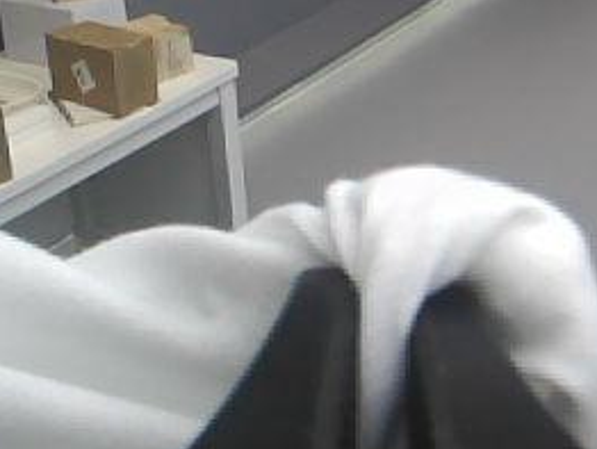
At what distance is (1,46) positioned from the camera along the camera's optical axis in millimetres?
2981

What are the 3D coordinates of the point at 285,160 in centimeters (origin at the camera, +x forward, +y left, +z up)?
(347.0, 3.9, 19.5)

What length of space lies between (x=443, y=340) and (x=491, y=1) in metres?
4.761

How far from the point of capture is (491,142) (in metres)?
3.435

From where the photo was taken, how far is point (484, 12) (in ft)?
14.910

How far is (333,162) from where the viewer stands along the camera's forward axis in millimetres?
3420

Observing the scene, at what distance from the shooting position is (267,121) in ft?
12.210

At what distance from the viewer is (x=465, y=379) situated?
0.310ft

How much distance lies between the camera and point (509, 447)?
0.085 metres

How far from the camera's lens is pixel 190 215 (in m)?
2.782

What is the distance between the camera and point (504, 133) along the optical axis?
3.476 metres

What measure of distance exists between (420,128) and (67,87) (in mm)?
1484

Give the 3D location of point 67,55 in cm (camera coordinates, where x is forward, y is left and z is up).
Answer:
(233.3, 47.8, 34.8)

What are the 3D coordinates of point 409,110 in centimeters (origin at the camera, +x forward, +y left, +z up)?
(371.0, -36.6, 37.4)
